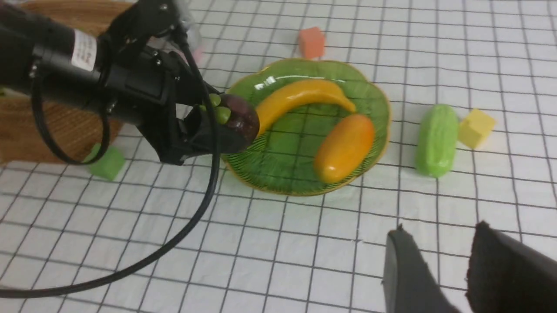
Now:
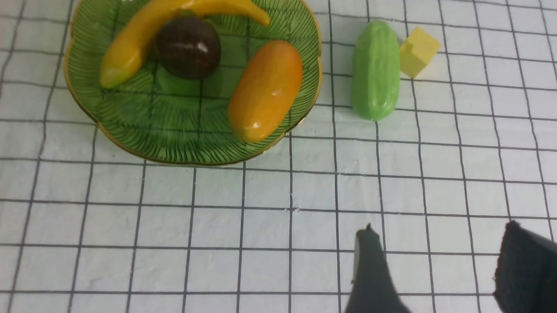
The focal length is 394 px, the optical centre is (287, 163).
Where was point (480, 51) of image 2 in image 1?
[540, 131]
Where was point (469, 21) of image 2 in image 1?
[530, 109]
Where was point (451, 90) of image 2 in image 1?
[509, 160]
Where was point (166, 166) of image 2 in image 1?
[266, 200]
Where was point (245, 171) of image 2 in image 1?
[322, 208]
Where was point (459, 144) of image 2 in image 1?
[516, 203]
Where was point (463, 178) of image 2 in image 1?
[519, 231]
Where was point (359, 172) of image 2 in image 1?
[419, 218]
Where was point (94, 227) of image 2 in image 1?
[211, 238]
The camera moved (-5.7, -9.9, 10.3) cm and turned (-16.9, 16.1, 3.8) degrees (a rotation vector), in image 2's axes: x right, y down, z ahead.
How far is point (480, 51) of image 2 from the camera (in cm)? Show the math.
Same point in image 1: (540, 131)
Lens distortion: small
Without the rotation = (540, 131) rotated by (16.9, -16.1, -3.8) degrees = (410, 6)
Shift in x = 410 - 480 = -70 px
Pixels from centre = 410 - 287 = 123 px
Depth = (focal length · move right - pixels from centre · move ahead) / shift = (394 · (-5.7) - 123 · 10.3) / (-70) = (-2245.8 - 1266.9) / (-70) = -3512.7 / (-70) = 50.2 cm
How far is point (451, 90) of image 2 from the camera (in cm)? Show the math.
Same point in image 1: (509, 160)
Lens distortion: small
Without the rotation = (509, 160) rotated by (16.9, -16.1, -3.8) degrees = (382, 36)
Shift in x = 382 - 451 = -69 px
Pixels from centre = 382 - 287 = 95 px
Depth = (focal length · move right - pixels from centre · move ahead) / shift = (394 · (-5.7) - 95 · 10.3) / (-69) = (-2245.8 - 978.5) / (-69) = -3224.3 / (-69) = 46.7 cm
